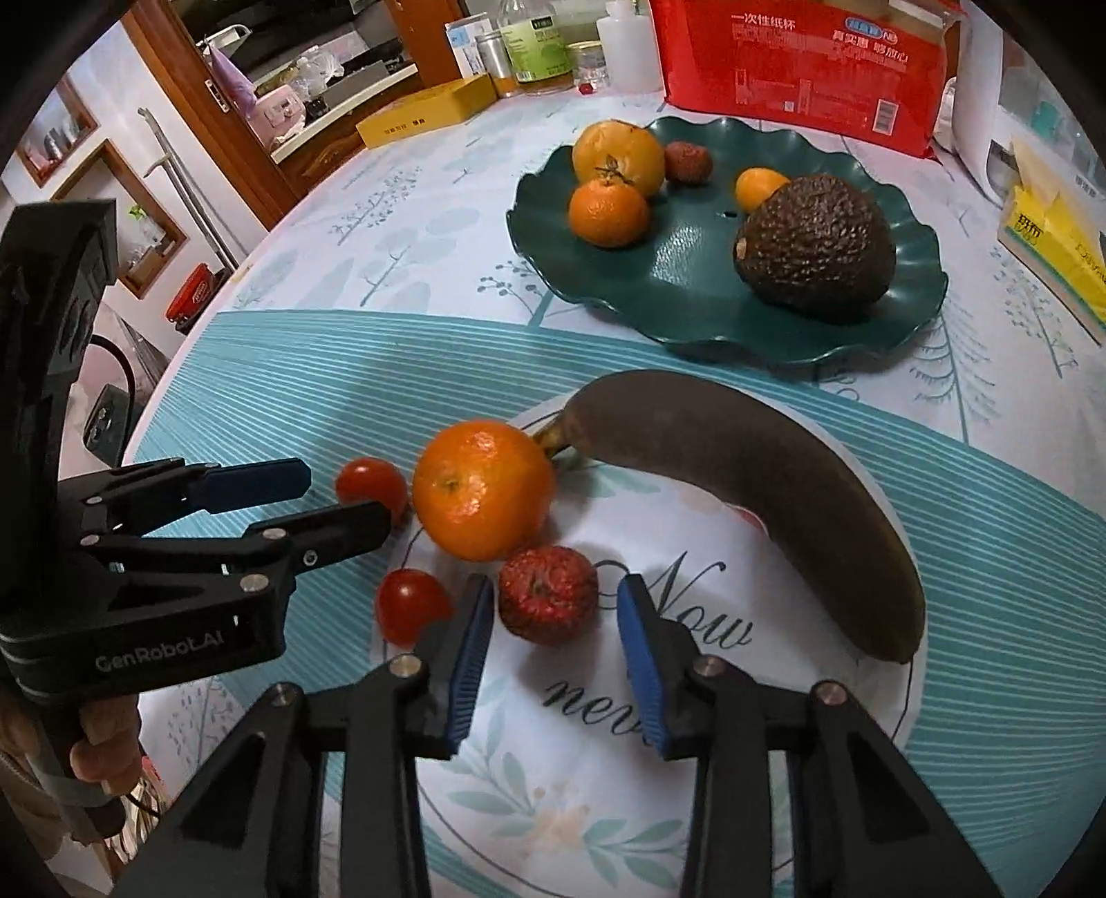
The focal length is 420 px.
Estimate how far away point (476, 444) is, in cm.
12.3
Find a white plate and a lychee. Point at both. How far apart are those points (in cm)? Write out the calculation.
White plate: pixel (651, 794), depth ~ 10.3 cm
Lychee: pixel (548, 595), depth ~ 11.2 cm
Gap across the image ~ 7.5 cm
Depth gap = 11.2 - 10.3 = 0.9 cm
Straight-line distance = sqrt(gap across the image**2 + depth gap**2) = sqrt(7.5**2 + 0.9**2) = 7.6 cm
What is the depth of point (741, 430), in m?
0.114
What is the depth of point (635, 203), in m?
0.170
